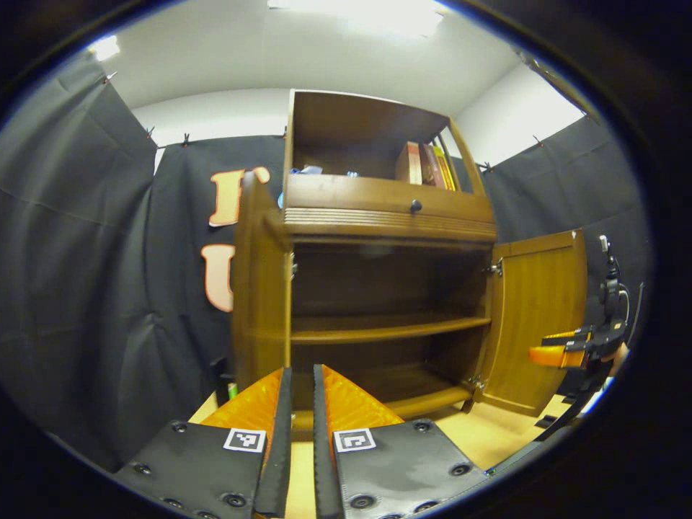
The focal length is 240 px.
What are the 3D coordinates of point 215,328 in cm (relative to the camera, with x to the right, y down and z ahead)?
(-56.0, 35.0, 85.5)

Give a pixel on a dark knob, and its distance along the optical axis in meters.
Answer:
(415, 207), 0.498 meters

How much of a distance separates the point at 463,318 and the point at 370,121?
842 millimetres

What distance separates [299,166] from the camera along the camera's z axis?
867 mm

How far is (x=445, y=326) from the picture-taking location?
20.87 inches

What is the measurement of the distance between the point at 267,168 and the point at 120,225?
2.377 ft

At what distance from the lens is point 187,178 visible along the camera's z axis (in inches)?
34.24

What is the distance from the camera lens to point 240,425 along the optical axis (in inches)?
2.61

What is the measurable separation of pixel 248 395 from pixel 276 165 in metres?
1.104

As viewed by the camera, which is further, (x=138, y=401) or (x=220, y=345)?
(x=220, y=345)

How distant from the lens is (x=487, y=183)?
4.247 feet

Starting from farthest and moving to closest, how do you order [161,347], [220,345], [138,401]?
[220,345]
[161,347]
[138,401]

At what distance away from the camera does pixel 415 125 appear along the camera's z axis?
0.748 meters

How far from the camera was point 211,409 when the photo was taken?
51.0 centimetres

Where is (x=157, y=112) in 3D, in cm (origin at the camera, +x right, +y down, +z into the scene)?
(-152.4, -151.5, 108.2)

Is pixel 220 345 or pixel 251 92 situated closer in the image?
pixel 220 345

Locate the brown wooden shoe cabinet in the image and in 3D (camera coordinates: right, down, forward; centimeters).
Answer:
(388,216), at (9.7, -10.6, 49.7)

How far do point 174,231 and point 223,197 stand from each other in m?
0.288

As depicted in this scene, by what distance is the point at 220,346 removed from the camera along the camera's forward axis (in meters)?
0.848
